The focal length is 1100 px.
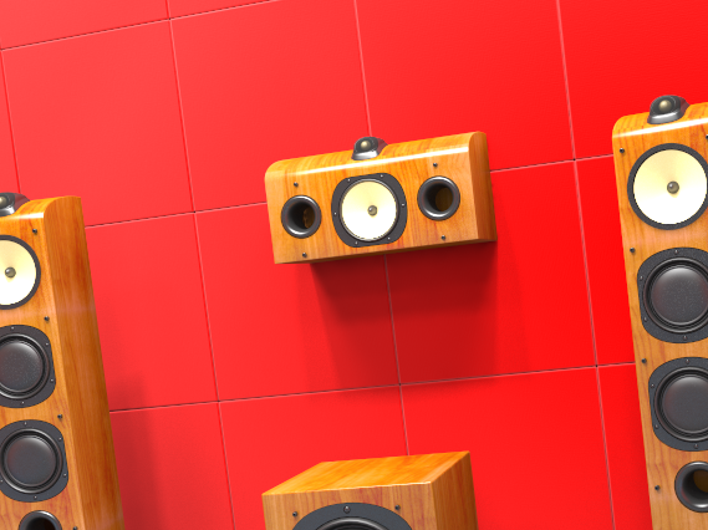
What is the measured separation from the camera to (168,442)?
2.98 metres

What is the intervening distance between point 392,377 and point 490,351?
0.86 ft

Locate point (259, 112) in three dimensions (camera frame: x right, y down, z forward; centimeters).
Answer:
(-24, -39, 289)

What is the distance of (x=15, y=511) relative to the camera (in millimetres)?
2477

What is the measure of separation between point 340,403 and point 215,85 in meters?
0.88

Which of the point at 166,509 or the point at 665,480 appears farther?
the point at 166,509

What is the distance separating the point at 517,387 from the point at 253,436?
72 cm

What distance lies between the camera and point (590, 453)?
2626mm

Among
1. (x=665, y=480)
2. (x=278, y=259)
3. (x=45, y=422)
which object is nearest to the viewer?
(x=665, y=480)

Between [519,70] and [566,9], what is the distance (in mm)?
179

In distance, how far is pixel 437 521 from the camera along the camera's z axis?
2.12 metres

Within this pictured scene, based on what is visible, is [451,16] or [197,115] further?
[197,115]

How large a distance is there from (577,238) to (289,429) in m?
0.89

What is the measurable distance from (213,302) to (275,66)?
63cm

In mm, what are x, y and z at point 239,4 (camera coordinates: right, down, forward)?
(-286, -659, 2900)

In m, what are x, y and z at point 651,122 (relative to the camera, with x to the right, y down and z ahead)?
(0.57, -0.27, 2.08)

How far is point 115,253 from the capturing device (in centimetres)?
302

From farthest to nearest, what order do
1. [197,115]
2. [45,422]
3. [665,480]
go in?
[197,115] → [45,422] → [665,480]

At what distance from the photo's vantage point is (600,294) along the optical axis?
2617 millimetres

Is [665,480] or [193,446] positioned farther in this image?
[193,446]

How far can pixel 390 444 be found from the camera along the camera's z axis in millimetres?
2787

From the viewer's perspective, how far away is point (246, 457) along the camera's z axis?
2910 mm

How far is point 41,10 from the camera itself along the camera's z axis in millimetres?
3076
